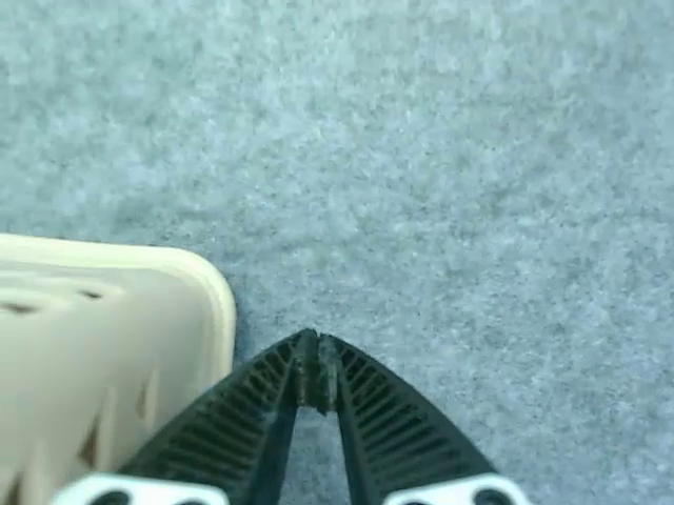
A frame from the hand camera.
Determine the distance from the surface at (460, 54) to the surface at (321, 472).
Straight line: 0.137 meters.
Any idea how far the surface at (593, 65) is from the surface at (380, 344)?
Somewhere around 0.109 meters.
Depth estimate for the surface at (643, 181), please.
About 0.151 meters.
How much distance separates the camera from the surface at (534, 160)?
The camera is 0.149 meters from the surface at (534, 160).
What's the range from the camera to the surface at (340, 215)?
0.147 meters, roughly.
Find the distance between the surface at (321, 472) and the camera.
Maybe 0.151 meters.
the depth at the surface at (460, 54)?
Its depth is about 0.145 meters.
